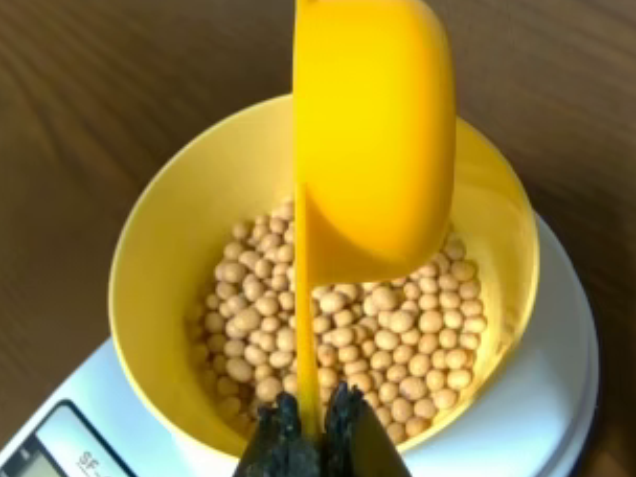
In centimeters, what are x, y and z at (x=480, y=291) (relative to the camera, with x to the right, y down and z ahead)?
(5.0, 1.6, 21.4)

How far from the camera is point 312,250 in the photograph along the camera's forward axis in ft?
0.41

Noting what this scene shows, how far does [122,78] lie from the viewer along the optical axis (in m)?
0.37

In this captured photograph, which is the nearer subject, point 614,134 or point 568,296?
point 568,296

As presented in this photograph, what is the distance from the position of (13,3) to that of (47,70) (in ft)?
0.26

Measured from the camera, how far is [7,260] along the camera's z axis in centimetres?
31.5

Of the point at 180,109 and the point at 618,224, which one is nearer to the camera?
the point at 618,224

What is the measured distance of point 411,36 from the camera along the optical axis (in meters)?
0.12

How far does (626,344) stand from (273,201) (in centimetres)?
13.4

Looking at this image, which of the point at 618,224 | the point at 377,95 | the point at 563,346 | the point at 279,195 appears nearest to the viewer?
the point at 377,95

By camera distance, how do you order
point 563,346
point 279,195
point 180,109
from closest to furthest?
point 563,346 < point 279,195 < point 180,109

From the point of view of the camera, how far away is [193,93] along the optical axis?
0.35 m

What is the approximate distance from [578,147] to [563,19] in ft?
0.26

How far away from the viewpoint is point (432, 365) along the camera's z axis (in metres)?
0.20

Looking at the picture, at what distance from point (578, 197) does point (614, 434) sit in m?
0.10

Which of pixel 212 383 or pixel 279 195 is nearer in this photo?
pixel 212 383

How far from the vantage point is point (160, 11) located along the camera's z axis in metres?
0.39

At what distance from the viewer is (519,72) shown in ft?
1.04

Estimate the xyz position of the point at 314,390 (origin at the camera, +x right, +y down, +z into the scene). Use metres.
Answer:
(0.000, 0.020, 0.092)

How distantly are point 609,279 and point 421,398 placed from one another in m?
0.10

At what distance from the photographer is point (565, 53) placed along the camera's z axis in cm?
31.6

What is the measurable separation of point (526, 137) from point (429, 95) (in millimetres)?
191

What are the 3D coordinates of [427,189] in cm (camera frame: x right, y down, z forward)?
(2.0, -0.9, 12.2)
